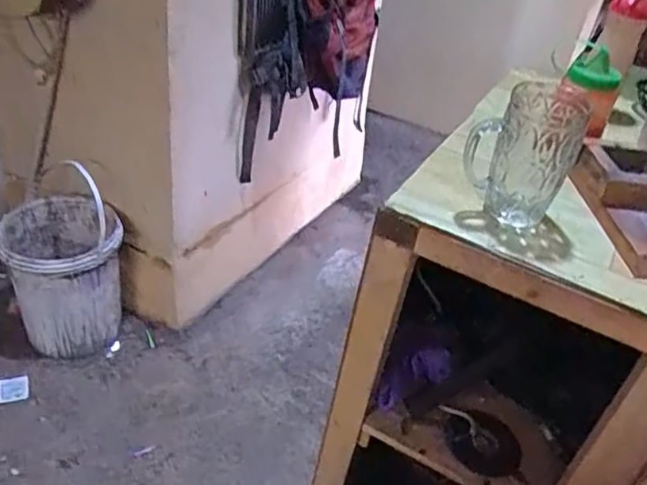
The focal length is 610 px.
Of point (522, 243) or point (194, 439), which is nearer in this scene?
point (522, 243)

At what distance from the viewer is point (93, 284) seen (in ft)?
4.65

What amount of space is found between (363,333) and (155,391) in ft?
3.23

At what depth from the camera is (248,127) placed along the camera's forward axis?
5.855ft

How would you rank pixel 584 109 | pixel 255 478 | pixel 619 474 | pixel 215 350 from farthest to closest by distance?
pixel 215 350
pixel 255 478
pixel 619 474
pixel 584 109

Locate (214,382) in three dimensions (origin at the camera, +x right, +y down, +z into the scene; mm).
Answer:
(-287, 370, 1600)

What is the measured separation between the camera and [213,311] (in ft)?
5.91

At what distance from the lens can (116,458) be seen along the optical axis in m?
1.39

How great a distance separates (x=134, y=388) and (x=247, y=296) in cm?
46.1

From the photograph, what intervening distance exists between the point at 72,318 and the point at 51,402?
7.98 inches

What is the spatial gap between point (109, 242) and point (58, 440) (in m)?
0.47

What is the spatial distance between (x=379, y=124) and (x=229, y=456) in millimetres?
1541

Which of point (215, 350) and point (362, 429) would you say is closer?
point (362, 429)

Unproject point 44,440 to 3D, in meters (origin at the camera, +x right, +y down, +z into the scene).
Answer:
(-0.638, 0.453, 1.379)

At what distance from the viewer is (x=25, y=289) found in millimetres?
1427

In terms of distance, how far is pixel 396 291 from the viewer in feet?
2.19

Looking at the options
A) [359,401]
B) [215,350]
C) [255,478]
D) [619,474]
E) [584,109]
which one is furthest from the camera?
[215,350]

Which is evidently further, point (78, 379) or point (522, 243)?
point (78, 379)

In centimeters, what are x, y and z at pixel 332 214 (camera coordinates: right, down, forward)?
(3.3, -10.5, 229.8)

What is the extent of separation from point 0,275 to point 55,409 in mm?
398

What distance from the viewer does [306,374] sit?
1625mm

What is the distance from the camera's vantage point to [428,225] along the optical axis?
615 mm

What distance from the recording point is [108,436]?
143.1 cm
